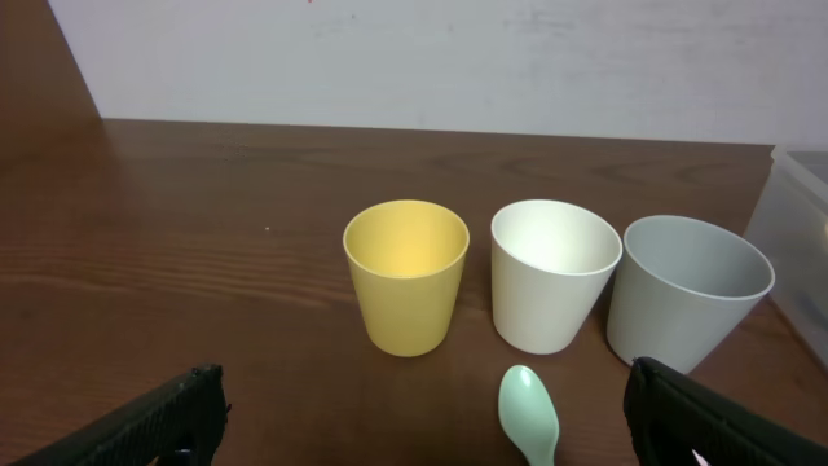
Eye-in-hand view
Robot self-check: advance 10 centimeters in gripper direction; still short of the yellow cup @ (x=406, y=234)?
Yes
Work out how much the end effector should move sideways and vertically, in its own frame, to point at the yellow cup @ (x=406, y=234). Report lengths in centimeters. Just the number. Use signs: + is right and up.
(-0.7, -5.7)
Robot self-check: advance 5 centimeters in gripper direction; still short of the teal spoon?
Yes
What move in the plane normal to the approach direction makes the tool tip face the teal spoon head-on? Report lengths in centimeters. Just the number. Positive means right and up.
(6.4, -12.5)
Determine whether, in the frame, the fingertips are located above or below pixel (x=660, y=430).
Above
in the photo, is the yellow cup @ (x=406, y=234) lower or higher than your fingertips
Higher
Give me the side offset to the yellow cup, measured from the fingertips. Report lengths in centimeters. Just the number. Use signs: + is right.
-0.7
